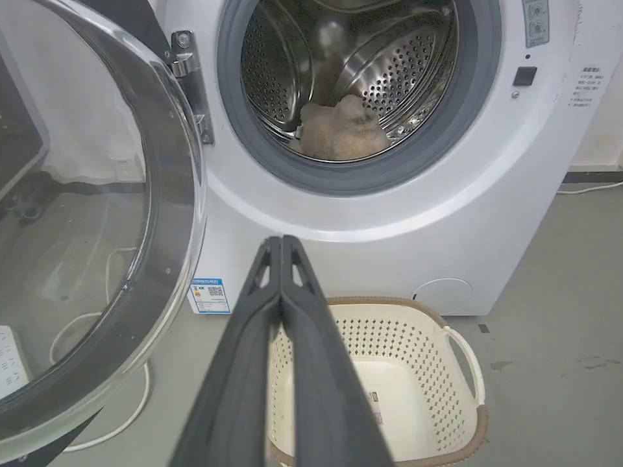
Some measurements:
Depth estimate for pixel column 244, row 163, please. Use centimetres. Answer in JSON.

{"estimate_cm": 46.0}

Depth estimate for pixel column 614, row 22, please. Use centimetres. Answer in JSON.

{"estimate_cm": 33.7}

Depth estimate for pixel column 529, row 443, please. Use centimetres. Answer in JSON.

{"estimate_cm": 51.7}

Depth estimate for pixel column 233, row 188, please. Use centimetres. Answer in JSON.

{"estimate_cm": 48.5}

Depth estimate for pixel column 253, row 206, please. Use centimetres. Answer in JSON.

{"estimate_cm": 50.7}

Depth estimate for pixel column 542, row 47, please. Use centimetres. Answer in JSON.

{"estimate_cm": 37.0}

